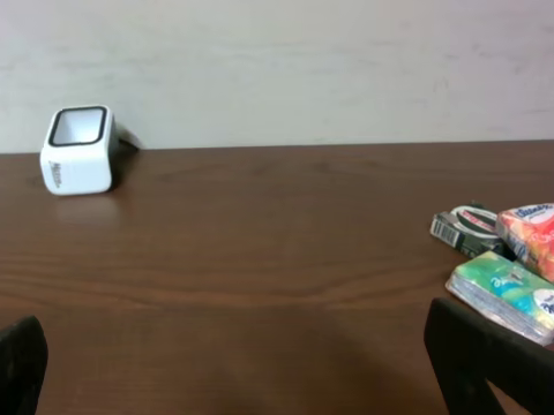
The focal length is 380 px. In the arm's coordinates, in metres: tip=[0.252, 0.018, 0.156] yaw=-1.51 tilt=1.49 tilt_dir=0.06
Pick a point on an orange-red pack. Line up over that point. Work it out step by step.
Orange-red pack: pixel (549, 235)
Going straight down, the gripper lands: below the picture
Gap right in the picture ≈ 0.260 m
Gap up in the picture ≈ 0.189 m
Picture right, in the arm's axes = (cos(yaw), sin(yaw)) = (cos(-1.51), sin(-1.51)) = (0.061, -0.998)
Picture up, in the arm's axes = (-sin(yaw), cos(yaw)) = (0.998, 0.061)
Move = gap right × picture right + gap up × picture up = 0.260 × (0.061, -0.998) + 0.189 × (0.998, 0.061) = (0.204, -0.248) m
Goal = tip + move = (0.252, 0.018) + (0.204, -0.248) = (0.456, -0.230) m
Length of the move = √(0.204² + (-0.248)²) = 0.321 m
Lined up to begin with (within 0.02 m)? 0.321 ≥ 0.02, so no
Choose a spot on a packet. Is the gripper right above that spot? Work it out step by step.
Packet: pixel (519, 301)
Going straight down, the gripper lands: below the picture
Gap right in the picture ≈ 0.210 m
Gap up in the picture ≈ 0.140 m
Picture right, in the arm's axes = (cos(yaw), sin(yaw)) = (cos(-1.51), sin(-1.51)) = (0.061, -0.998)
Picture up, in the arm's axes = (-sin(yaw), cos(yaw)) = (0.998, 0.061)
Move = gap right × picture right + gap up × picture up = 0.210 × (0.061, -0.998) + 0.140 × (0.998, 0.061) = (0.153, -0.201) m
Goal = tip + move = (0.252, 0.018) + (0.153, -0.201) = (0.405, -0.183) m
Length of the move = √(0.153² + (-0.201)²) = 0.253 m
Lined up (within 0.02 m)? 0.253 ≥ 0.02, so no
